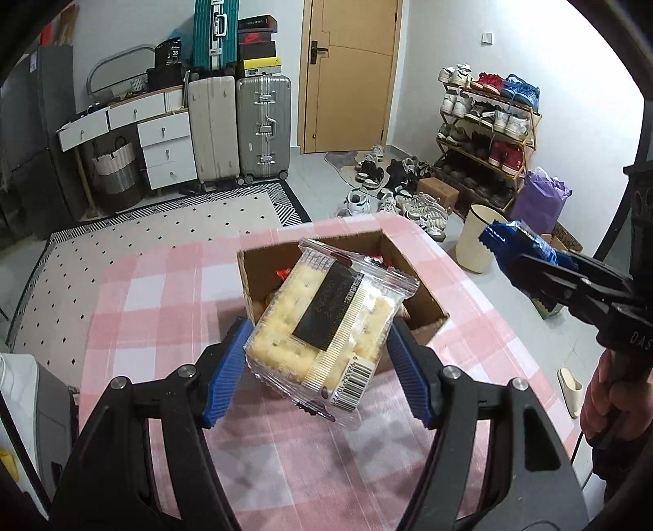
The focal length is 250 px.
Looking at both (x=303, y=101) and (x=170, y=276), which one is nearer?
(x=170, y=276)

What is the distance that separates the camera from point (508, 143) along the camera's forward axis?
1.093 m

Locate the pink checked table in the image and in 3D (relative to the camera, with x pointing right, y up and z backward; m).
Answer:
[163, 293], at (-0.258, -0.058, -0.358)

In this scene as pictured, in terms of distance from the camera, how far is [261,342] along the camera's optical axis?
0.356ft

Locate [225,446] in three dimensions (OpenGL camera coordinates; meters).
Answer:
(-0.104, -0.206, -0.207)

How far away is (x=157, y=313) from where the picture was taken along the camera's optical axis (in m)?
0.328

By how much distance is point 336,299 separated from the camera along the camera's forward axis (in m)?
0.121

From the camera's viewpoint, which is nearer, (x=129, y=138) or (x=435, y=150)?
(x=129, y=138)

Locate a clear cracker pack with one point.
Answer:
(327, 318)

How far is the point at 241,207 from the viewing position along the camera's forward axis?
1387mm

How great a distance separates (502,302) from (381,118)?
2.087 meters

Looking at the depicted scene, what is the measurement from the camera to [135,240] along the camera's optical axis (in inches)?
42.90

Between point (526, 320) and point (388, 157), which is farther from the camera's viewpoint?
point (388, 157)

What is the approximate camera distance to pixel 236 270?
414 mm

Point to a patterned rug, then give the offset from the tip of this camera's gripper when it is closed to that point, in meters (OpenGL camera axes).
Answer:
(163,228), offset (-0.852, 0.200, -1.055)

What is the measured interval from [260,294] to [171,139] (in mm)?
1421

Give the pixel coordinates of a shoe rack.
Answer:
(485, 130)

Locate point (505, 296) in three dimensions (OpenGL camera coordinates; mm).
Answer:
(961, -195, -1054)

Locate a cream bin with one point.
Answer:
(475,240)

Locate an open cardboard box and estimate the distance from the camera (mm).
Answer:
(420, 302), 294 mm

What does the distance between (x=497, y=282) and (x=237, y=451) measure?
140.1 cm

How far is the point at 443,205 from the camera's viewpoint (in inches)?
56.75
